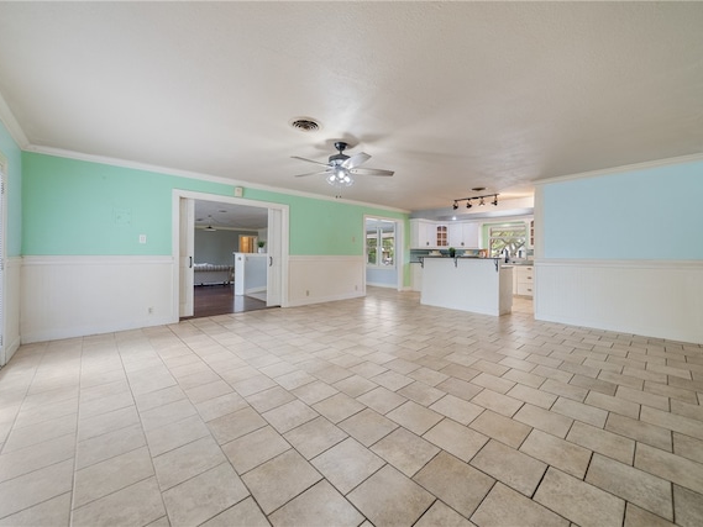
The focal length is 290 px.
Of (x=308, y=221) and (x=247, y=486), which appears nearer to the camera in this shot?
(x=247, y=486)

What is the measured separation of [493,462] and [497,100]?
8.48ft

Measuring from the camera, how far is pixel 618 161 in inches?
145

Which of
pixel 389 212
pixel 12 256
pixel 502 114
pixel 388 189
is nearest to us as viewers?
pixel 502 114

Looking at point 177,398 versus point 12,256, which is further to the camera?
point 12,256

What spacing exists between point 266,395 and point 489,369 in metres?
2.02

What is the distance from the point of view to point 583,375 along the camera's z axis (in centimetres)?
253

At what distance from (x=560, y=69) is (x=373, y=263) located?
8402mm

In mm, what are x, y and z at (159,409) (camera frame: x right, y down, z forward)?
(-1361, 1047, 2173)

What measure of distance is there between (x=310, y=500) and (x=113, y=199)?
4760 mm

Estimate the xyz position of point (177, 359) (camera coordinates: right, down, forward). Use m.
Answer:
(-1.80, 1.01, 3.16)

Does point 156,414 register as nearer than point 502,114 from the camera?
Yes

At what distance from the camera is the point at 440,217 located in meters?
8.53

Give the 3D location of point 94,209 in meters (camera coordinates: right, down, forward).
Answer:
(-3.48, -0.74, 4.19)

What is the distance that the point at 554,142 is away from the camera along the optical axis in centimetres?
316

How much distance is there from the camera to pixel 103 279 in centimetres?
426

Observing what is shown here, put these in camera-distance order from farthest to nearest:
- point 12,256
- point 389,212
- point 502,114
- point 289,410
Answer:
point 389,212
point 12,256
point 502,114
point 289,410

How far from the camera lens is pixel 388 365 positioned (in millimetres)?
2846

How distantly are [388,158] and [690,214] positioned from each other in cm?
393

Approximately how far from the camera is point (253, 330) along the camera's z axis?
169 inches

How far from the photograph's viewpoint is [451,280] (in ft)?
19.2

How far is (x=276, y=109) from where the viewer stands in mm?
2633

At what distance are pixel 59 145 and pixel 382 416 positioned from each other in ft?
15.8
